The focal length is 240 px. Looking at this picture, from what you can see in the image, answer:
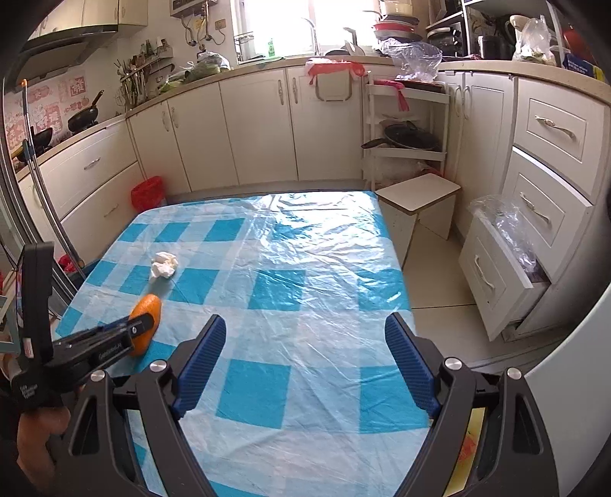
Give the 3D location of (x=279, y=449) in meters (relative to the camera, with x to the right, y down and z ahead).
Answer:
(-0.019, 0.136, 0.125)

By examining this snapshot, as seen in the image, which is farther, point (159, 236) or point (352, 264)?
point (159, 236)

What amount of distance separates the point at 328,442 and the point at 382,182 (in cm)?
108.4

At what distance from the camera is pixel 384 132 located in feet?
3.165

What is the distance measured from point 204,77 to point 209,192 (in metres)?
0.750

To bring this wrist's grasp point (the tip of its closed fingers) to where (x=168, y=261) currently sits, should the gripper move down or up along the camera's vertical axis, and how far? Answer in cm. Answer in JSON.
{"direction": "up", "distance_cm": 3.0}

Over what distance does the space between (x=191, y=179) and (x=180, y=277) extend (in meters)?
1.330

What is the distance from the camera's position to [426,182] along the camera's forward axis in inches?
31.48

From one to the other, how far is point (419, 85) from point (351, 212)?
80.8 centimetres

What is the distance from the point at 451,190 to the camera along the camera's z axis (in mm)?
746

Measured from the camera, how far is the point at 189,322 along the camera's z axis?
22.1 cm

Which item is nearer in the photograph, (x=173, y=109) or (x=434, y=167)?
(x=434, y=167)

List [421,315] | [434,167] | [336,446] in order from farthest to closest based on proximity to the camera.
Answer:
[434,167], [421,315], [336,446]

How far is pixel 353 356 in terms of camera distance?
0.179 m

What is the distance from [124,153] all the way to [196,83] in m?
0.679

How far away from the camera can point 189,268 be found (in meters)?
0.288

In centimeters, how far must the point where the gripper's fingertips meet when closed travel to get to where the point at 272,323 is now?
9.5

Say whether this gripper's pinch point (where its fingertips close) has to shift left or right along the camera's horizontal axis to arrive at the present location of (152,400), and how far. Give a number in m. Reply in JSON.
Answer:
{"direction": "left", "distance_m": 0.049}

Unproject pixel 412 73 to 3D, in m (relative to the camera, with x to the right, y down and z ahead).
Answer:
(0.446, -0.762, 0.680)

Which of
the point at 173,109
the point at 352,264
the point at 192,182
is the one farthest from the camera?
the point at 192,182

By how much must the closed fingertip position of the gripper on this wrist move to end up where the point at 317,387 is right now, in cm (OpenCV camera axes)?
(0.8, 6.4, 3.4)

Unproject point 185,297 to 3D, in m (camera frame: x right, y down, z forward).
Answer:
(-0.142, 0.048, 0.250)

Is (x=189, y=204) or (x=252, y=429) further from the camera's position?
(x=189, y=204)

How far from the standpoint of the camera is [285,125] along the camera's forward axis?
1.099 m

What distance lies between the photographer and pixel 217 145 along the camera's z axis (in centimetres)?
119.5

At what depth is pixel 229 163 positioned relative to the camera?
1.270 m
